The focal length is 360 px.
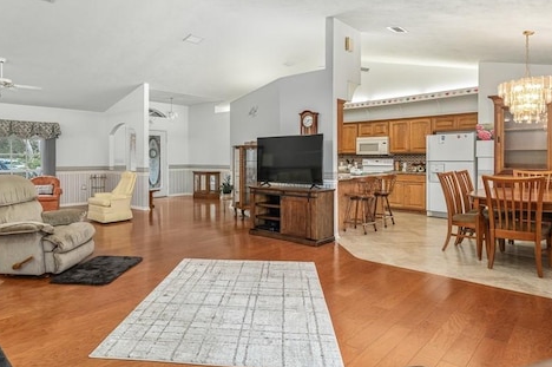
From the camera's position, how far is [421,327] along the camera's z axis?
2675mm

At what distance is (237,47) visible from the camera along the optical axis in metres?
6.79

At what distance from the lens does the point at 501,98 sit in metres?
5.83

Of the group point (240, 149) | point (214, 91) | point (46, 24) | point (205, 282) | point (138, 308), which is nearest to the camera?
point (138, 308)

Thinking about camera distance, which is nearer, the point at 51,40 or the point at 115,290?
the point at 115,290

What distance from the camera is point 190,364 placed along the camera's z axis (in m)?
2.12

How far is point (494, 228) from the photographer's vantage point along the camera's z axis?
13.1 ft

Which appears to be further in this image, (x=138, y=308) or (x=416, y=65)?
(x=416, y=65)

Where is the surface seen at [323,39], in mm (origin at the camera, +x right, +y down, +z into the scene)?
(820, -2516, 6253)

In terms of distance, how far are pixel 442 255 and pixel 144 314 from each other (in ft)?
11.6

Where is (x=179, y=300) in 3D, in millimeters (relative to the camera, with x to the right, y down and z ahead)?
(-811, 972, 3016)

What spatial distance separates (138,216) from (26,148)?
11.9 feet

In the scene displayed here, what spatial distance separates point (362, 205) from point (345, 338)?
417 centimetres

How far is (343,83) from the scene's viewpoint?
17.8 ft

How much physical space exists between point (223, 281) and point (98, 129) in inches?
301

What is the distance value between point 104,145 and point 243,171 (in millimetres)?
4592

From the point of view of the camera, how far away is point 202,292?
3208 millimetres

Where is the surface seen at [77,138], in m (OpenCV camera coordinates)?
(-5.13, -1.16, 8.89)

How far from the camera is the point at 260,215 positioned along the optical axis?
19.1ft

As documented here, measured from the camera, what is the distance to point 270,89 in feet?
23.8

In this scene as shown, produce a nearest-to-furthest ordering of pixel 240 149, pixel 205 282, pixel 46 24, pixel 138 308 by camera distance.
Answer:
pixel 138 308
pixel 205 282
pixel 46 24
pixel 240 149

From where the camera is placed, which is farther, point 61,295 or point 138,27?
point 138,27

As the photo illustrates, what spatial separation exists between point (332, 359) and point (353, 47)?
14.9ft
